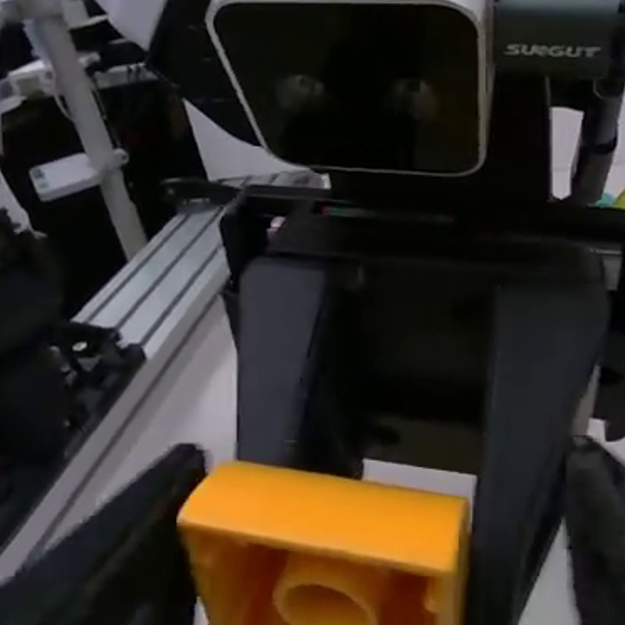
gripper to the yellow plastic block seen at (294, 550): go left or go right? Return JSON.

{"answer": "left"}

